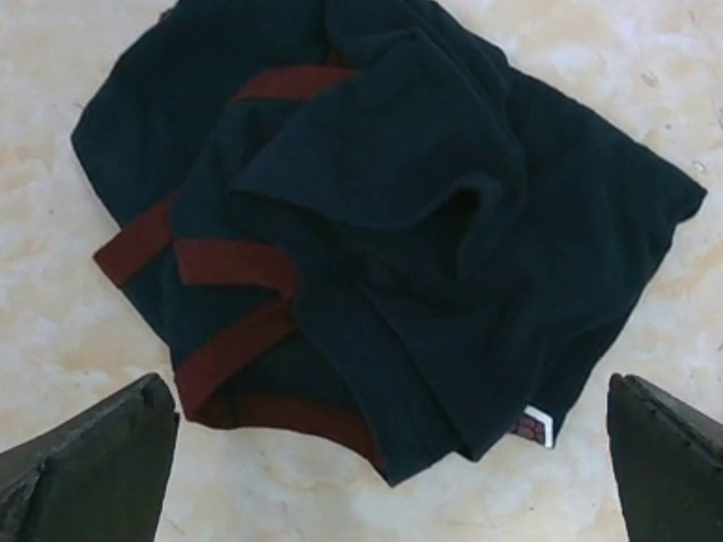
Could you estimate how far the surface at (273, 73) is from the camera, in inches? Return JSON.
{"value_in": 11.4}
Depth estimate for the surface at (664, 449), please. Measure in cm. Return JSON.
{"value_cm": 11.7}
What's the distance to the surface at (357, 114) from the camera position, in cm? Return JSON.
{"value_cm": 27.8}
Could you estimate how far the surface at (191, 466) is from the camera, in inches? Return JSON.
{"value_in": 12.5}
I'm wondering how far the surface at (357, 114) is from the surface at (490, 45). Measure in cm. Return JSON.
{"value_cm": 9.2}
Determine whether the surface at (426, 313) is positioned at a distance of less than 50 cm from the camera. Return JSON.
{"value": true}
